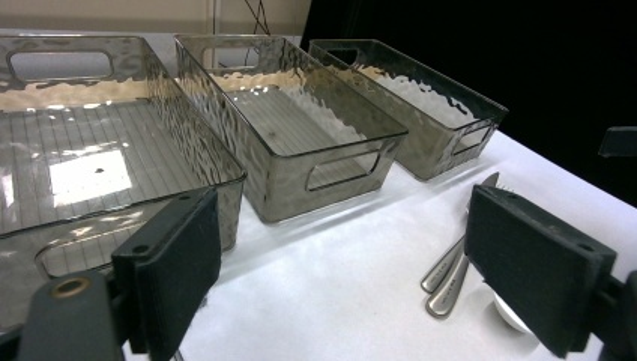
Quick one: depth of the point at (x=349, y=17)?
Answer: The depth at the point at (x=349, y=17) is 1.234 m.
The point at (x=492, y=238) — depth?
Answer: The camera sees the point at (x=492, y=238) at a depth of 0.085 m.
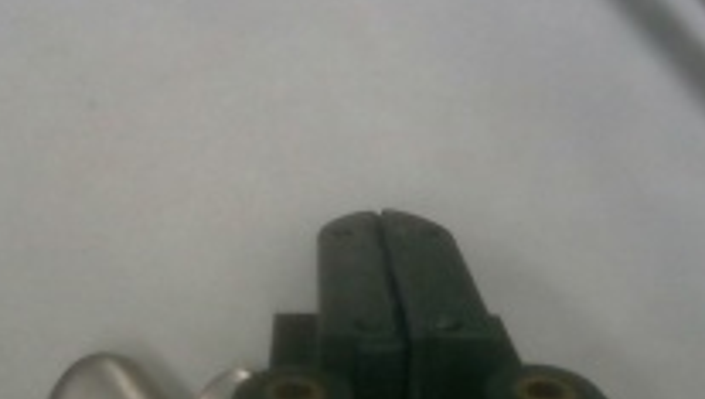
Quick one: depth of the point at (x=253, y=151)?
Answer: The depth at the point at (x=253, y=151) is 0.126 m.
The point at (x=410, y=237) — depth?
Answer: The camera sees the point at (x=410, y=237) at a depth of 0.094 m.
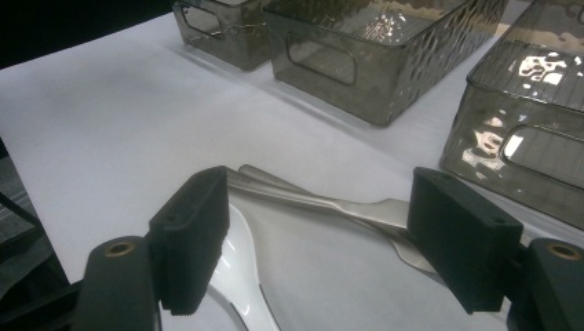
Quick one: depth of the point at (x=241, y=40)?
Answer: The depth at the point at (x=241, y=40) is 0.335 m.
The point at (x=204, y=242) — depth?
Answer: The camera sees the point at (x=204, y=242) at a depth of 0.074 m.
